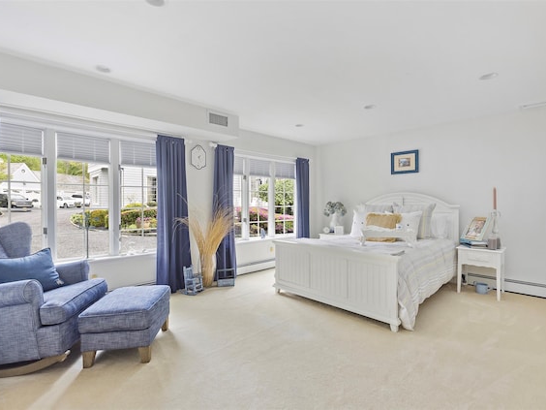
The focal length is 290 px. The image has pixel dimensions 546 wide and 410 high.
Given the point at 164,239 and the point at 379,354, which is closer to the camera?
the point at 379,354

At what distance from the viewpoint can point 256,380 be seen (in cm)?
202

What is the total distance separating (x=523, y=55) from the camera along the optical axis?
239cm

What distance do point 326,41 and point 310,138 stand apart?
128 inches

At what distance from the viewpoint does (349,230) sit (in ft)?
18.3

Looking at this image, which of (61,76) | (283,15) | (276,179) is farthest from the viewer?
(276,179)

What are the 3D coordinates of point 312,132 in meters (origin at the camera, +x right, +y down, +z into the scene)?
(0.67, -1.24, 4.98)

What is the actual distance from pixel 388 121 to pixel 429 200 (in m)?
1.35

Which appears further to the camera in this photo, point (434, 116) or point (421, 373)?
point (434, 116)

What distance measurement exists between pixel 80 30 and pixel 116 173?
1.95 metres

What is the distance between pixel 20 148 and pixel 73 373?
2367 mm

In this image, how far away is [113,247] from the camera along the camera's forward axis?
377 centimetres

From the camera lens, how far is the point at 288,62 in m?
2.54

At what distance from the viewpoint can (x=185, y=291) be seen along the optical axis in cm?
393

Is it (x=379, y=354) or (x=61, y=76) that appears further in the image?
(x=61, y=76)

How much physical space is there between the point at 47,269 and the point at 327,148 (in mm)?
4858

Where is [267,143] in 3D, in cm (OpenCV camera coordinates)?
(-9, -109, 526)

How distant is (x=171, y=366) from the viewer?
7.22 feet

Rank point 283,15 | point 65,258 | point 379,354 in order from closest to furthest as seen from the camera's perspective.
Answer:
1. point 283,15
2. point 379,354
3. point 65,258

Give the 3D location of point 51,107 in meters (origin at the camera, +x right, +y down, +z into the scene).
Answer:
(-2.15, -0.95, 2.92)

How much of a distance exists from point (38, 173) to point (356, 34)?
3.49 m

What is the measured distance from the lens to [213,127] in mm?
3857

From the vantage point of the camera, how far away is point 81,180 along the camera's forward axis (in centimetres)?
357
